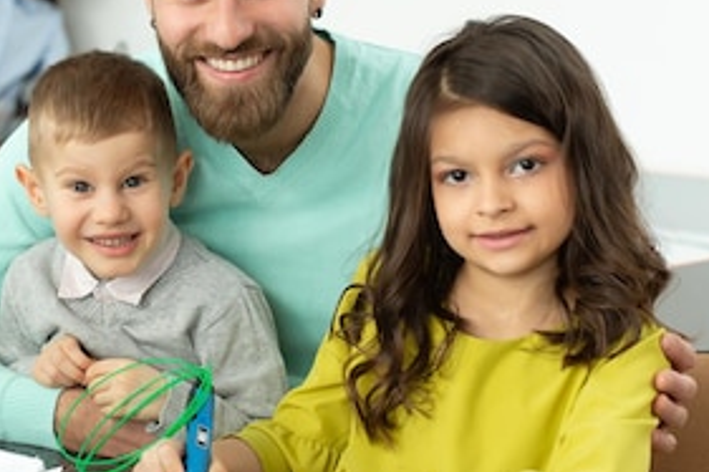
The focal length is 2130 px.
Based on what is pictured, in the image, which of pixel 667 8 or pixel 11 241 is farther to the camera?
pixel 667 8

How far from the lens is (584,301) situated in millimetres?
1862

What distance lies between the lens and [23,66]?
16.4 feet

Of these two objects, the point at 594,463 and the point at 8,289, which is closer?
the point at 594,463

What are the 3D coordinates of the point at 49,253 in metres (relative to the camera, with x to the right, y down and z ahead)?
(-0.31, 0.02, 2.16)

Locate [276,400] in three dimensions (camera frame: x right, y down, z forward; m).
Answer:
(-0.08, 0.16, 2.07)

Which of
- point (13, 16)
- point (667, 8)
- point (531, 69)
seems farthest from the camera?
point (13, 16)

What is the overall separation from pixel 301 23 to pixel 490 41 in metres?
0.28

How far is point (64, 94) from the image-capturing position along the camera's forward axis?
6.93ft

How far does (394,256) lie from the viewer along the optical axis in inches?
75.5

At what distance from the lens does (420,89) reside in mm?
1932

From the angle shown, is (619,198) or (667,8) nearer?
(619,198)

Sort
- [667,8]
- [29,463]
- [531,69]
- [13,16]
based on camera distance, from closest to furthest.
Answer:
[29,463] → [531,69] → [667,8] → [13,16]

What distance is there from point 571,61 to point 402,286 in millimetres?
250

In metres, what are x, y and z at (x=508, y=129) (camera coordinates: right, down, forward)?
(0.13, -0.09, 1.88)

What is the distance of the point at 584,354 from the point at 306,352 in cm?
43

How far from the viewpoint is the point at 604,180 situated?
6.16 ft

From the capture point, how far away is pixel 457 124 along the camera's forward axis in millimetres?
1885

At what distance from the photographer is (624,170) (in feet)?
6.28

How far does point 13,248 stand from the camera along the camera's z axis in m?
2.19

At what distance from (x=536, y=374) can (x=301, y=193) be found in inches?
16.2

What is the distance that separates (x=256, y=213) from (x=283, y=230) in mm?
37

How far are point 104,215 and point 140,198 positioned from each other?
5 centimetres
